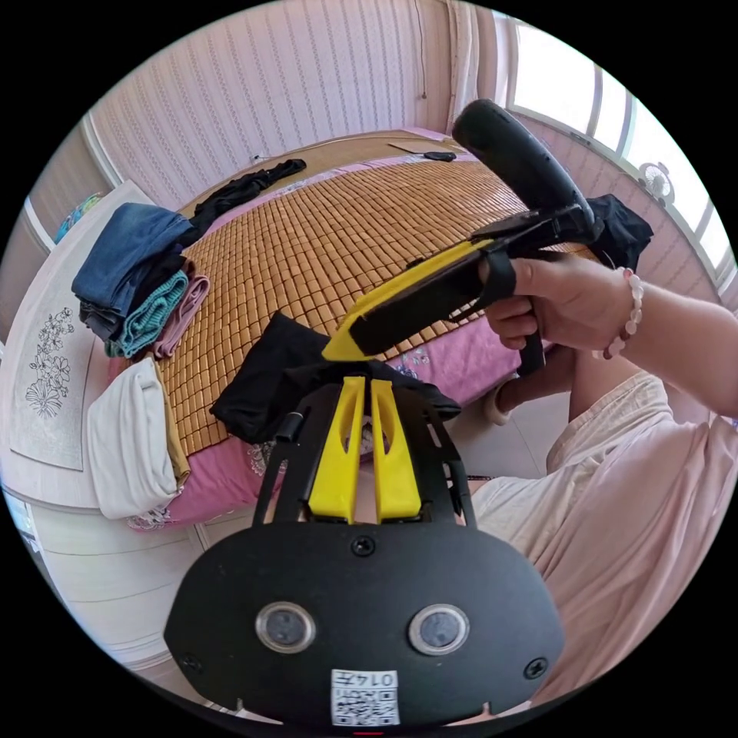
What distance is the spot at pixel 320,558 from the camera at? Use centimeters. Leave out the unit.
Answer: 4
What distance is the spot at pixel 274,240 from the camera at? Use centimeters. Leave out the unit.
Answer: 56
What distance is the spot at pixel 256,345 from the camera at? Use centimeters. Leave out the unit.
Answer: 41
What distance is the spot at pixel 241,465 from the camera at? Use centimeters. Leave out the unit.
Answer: 35
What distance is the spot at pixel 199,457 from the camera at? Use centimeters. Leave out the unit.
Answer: 36
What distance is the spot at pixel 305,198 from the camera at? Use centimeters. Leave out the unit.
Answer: 66
